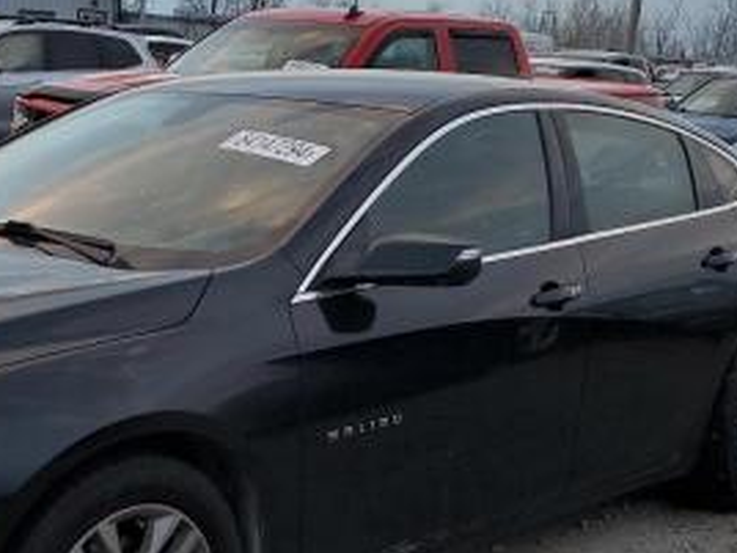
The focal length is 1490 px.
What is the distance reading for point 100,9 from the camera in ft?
137

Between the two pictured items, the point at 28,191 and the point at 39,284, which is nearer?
the point at 39,284

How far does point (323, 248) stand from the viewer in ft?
12.7

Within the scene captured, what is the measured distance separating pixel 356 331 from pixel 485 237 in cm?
72

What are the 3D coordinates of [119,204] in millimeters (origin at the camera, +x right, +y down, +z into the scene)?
(-704, -203, 4195)

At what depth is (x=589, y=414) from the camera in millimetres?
4728

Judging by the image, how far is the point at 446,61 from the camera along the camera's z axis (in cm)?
1123

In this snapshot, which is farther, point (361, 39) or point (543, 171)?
point (361, 39)

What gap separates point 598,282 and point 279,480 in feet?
4.91

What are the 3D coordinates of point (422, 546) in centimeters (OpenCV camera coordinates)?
(15, 75, 415)

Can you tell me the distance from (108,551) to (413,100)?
1809mm

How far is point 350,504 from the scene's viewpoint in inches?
153

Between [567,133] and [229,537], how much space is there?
1.97m

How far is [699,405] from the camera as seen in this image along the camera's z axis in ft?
17.5

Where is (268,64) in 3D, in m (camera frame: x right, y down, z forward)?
(-0.73, -1.52, 10.77)

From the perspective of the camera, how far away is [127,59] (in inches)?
689

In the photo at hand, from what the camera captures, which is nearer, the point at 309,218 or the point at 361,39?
the point at 309,218

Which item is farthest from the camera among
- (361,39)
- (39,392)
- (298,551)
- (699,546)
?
(361,39)

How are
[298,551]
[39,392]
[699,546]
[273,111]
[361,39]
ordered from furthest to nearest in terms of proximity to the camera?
[361,39] → [699,546] → [273,111] → [298,551] → [39,392]

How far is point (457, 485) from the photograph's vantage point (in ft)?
13.9

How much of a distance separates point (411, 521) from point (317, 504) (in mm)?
399

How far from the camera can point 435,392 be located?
13.4 feet

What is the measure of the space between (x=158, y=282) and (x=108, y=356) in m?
0.35
